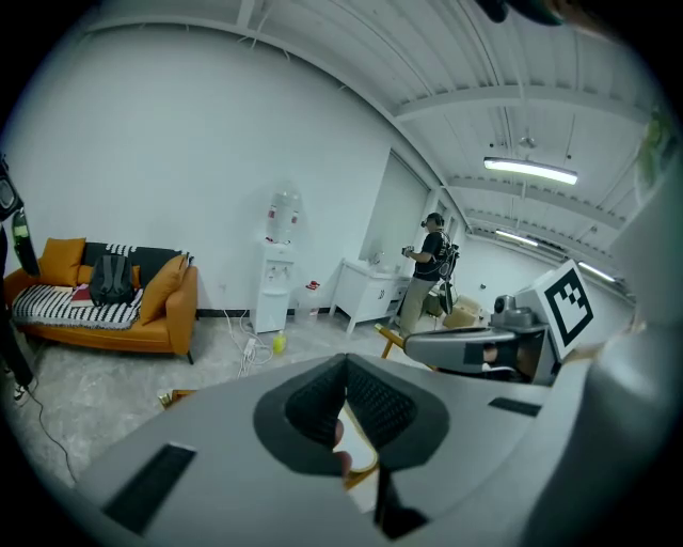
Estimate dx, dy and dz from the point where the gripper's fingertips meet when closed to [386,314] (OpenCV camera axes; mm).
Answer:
(676, 514, 2107)

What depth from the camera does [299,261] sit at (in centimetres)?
169.2

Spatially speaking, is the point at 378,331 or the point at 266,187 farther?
the point at 266,187

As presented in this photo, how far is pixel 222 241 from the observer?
3.986 feet

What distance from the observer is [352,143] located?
1.537 meters

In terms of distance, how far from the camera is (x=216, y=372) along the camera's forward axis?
0.855 metres

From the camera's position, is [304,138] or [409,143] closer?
[304,138]

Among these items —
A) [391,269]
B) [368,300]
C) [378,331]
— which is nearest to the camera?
[378,331]

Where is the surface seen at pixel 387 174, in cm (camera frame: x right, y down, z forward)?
(71.0, -147.0, 206.4)

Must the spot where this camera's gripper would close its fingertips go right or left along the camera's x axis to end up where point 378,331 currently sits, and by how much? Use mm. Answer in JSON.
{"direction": "right", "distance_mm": 143}

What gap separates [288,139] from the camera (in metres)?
1.190

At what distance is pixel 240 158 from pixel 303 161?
0.583 meters

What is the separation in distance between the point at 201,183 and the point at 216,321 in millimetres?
1253

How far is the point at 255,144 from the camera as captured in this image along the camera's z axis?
1063 millimetres

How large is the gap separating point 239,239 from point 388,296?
1.837 m

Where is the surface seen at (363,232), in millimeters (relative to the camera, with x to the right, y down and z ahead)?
(319, -568, 2066)

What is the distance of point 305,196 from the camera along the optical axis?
149.1cm

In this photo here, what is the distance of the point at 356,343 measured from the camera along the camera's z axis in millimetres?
1718

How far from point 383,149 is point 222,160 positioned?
1.910m

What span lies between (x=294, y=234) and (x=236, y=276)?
0.695 metres

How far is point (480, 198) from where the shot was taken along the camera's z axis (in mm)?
2630

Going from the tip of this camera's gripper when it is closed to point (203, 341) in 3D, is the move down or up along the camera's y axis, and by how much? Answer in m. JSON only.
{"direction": "down", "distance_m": 0.497}

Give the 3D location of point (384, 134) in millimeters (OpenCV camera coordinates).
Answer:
(612, -1904, 1705)

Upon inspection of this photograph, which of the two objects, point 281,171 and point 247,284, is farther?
point 247,284

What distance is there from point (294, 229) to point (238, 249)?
1.796 feet

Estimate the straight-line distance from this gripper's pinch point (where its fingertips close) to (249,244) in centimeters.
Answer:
154.1

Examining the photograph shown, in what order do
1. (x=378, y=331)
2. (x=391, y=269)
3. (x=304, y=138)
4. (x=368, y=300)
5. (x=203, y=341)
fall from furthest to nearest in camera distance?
(x=391, y=269) → (x=368, y=300) → (x=304, y=138) → (x=203, y=341) → (x=378, y=331)
